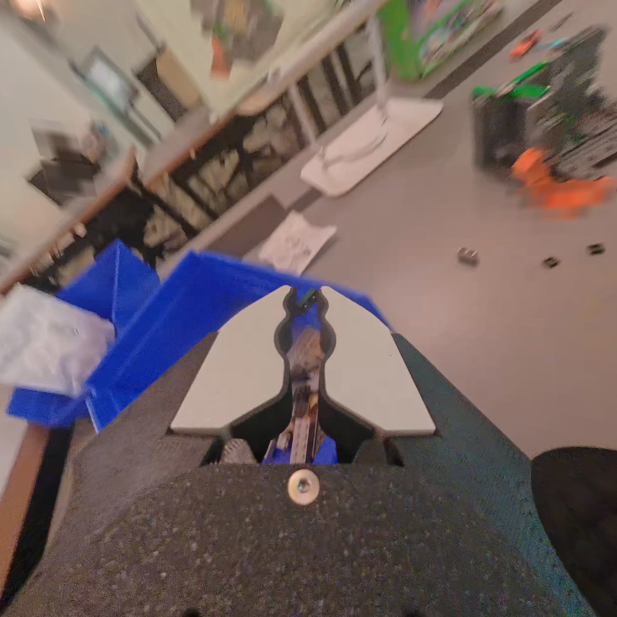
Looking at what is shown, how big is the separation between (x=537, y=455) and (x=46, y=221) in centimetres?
519.2

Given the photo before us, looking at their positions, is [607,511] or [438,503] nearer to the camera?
[438,503]

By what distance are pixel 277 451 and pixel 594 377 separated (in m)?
0.260

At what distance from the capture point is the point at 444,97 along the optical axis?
42.6cm

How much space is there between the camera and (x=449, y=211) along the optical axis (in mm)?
307

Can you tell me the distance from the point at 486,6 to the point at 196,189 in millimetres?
3066

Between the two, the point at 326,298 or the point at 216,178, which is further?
the point at 216,178

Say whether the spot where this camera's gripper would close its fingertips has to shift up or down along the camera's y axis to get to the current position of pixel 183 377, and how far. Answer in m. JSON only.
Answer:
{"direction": "down", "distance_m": 0.030}

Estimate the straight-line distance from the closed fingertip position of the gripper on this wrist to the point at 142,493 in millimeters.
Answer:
108

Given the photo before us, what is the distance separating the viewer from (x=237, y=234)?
52.8cm

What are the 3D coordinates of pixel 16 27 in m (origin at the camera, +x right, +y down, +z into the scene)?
(-3.131, -3.014, 2.780)

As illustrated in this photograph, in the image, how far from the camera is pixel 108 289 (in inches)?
22.73

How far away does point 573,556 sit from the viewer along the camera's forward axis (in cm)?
13.6

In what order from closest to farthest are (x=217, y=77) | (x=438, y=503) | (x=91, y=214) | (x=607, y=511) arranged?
(x=438, y=503), (x=607, y=511), (x=217, y=77), (x=91, y=214)

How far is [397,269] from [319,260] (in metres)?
0.117

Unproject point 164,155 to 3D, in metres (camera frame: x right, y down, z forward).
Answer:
(-0.853, -0.908, 1.532)

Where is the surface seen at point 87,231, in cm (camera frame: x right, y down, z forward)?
(-128.5, -44.8, 150.7)

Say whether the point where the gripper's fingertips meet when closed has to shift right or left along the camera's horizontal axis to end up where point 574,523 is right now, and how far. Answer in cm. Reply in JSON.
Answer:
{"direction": "right", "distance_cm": 14.7}

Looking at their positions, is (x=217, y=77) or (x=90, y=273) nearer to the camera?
(x=217, y=77)

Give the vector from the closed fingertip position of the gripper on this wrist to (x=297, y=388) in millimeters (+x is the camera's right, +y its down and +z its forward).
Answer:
(-10, 92, 122)

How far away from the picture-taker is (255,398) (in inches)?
2.75

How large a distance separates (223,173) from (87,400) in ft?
10.193

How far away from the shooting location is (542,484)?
15.6 cm

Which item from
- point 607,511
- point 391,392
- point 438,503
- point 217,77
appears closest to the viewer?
point 438,503

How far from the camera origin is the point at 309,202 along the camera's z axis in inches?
18.18

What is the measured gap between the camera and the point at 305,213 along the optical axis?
0.451 m

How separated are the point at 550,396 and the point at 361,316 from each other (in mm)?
183
